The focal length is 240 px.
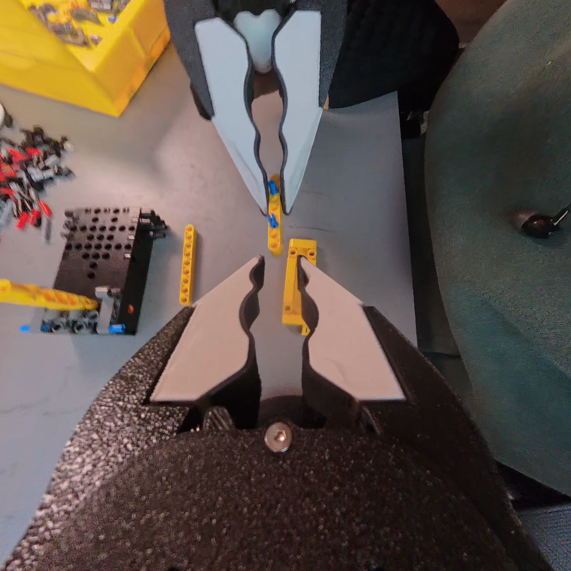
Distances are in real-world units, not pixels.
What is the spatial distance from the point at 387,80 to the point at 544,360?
273 mm

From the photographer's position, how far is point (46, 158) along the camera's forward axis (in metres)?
0.24

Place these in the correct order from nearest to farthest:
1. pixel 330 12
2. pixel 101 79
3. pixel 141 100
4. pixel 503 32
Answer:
1. pixel 330 12
2. pixel 503 32
3. pixel 101 79
4. pixel 141 100

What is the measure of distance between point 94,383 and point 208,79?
0.22 metres

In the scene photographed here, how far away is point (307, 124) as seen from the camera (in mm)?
141

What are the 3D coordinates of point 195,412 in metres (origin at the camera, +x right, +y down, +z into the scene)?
(-0.023, 0.032, 0.061)

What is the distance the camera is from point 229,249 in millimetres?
213

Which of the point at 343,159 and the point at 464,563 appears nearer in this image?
the point at 464,563

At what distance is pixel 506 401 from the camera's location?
15.2 centimetres

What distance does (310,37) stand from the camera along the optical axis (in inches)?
4.96

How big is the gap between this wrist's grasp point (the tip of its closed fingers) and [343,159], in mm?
147

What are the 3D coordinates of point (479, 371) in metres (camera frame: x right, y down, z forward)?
(0.126, 0.056, 0.155)

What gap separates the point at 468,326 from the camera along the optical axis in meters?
0.15

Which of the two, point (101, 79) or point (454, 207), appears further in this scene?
point (101, 79)

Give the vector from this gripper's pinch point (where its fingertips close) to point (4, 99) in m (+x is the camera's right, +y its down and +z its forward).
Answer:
(-0.311, -0.191, 0.112)

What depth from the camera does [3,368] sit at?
0.625 ft

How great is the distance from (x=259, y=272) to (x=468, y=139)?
17.3 centimetres

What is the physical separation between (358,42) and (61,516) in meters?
0.37

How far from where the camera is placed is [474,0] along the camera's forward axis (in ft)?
3.76

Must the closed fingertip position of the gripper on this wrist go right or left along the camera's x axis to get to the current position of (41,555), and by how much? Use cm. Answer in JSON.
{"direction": "left", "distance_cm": 4.0}

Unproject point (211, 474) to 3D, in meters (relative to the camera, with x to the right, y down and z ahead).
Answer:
(-0.014, 0.037, 0.046)

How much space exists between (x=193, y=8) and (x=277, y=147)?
124 millimetres

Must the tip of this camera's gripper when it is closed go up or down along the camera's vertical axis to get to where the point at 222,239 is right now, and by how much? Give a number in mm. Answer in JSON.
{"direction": "up", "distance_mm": 27}

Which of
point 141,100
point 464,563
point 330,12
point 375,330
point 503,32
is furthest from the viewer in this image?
point 141,100

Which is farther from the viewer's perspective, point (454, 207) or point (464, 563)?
point (454, 207)

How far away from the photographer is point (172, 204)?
8.91 inches

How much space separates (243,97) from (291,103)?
0.090ft
